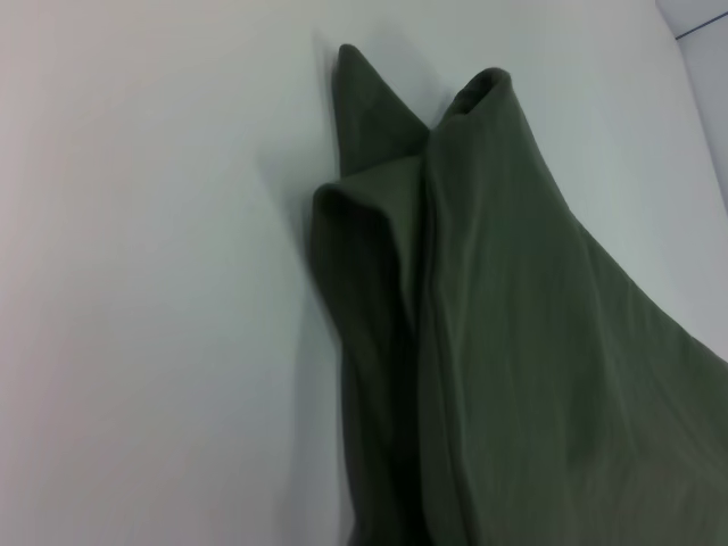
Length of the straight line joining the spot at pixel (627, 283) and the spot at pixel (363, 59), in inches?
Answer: Roughly 9.6 inches in a straight line.
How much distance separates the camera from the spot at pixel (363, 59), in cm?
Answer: It's roughly 26.4 centimeters from the lens.
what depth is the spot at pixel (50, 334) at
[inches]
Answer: The camera is 5.6 inches from the spot at pixel (50, 334).
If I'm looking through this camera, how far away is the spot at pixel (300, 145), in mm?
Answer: Somewhere near 232 millimeters.
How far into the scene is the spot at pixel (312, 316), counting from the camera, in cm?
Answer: It's about 20.9 centimeters away.
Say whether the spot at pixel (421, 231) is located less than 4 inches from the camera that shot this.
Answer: no
